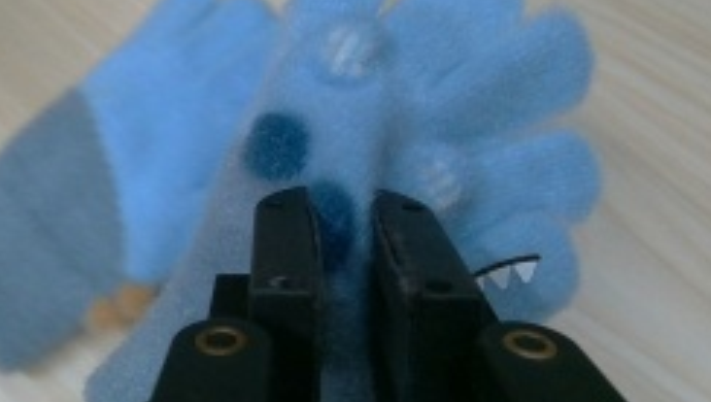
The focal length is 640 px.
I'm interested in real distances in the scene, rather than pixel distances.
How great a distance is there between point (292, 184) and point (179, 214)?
10.0cm

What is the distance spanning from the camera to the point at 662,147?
20.9 cm

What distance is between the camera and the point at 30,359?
16.4 cm

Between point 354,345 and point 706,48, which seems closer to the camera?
point 354,345

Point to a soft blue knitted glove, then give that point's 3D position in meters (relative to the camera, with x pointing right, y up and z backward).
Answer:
(415, 117), at (0.009, 0.013, -0.102)

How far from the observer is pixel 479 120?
107 millimetres

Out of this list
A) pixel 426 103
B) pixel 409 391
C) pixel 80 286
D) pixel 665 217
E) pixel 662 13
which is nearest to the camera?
pixel 409 391

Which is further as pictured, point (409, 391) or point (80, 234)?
point (80, 234)

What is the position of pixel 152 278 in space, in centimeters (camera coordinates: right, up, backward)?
(-5.7, -2.2, -17.3)

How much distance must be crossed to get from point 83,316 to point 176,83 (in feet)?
0.250

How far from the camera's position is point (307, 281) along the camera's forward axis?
2.86 inches

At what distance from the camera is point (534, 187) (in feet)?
0.365

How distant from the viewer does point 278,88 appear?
0.092 metres

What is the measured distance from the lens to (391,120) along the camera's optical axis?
97 mm

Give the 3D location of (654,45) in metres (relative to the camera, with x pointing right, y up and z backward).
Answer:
(0.096, 0.051, -0.220)

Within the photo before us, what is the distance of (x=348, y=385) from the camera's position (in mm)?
89

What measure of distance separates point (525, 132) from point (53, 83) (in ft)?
0.524

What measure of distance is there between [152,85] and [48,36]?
0.050 meters
